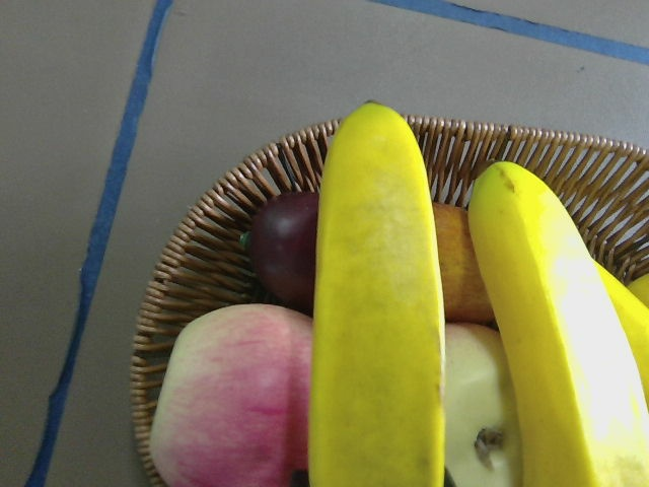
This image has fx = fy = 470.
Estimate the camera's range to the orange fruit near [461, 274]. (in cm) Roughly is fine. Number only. 19
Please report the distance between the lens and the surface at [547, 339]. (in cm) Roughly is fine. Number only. 15
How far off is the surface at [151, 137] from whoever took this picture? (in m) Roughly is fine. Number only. 0.26
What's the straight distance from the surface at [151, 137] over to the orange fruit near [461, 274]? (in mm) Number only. 181
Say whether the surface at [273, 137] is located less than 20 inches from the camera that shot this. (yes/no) Yes
